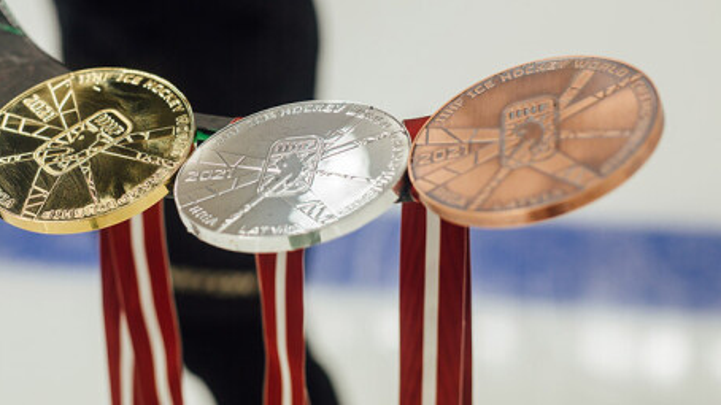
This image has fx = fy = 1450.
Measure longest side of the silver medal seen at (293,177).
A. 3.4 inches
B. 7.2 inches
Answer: A
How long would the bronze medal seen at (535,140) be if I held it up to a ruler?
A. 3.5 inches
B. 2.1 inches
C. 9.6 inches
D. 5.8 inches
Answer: A
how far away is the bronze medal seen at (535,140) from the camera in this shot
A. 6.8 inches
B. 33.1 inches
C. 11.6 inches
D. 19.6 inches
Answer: D
